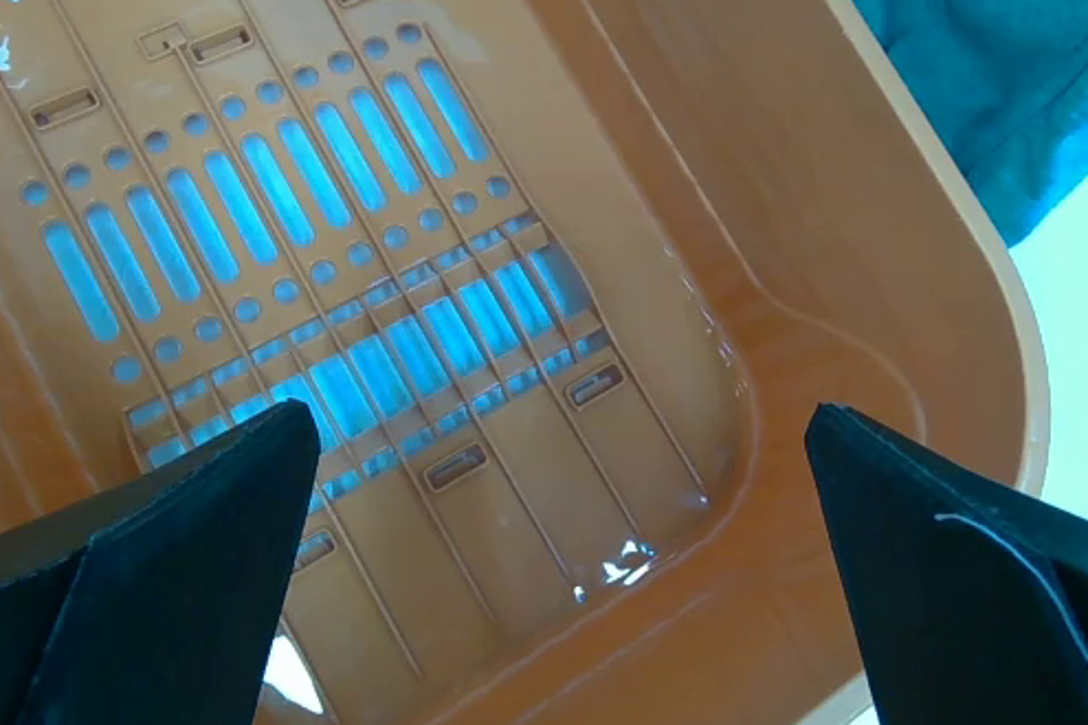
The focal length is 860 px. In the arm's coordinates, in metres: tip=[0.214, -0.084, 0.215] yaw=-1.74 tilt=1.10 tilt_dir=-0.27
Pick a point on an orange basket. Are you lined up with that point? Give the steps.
Orange basket: pixel (904, 218)
Spot straight below the gripper: (474, 470)
Error right in the image ~ 0.107 m
Error up in the image ~ 0.067 m
Image right, in the arm's axes = (cos(yaw), sin(yaw)) = (cos(-1.74), sin(-1.74)) = (-0.168, -0.986)
Image up, in the arm's axes = (-sin(yaw), cos(yaw)) = (0.986, -0.168)
Move = error right * image right + error up * image up = 0.107 * (-0.168, -0.986) + 0.067 * (0.986, -0.168) = (0.048, -0.117) m
New position = tip + move = (0.214, -0.084) + (0.048, -0.117) = (0.262, -0.201) m
Distance to move = sqrt(0.048**2 + (-0.117)**2) = 0.126 m
Lined up (within 0.02 m)? 0.126 >= 0.02, so no
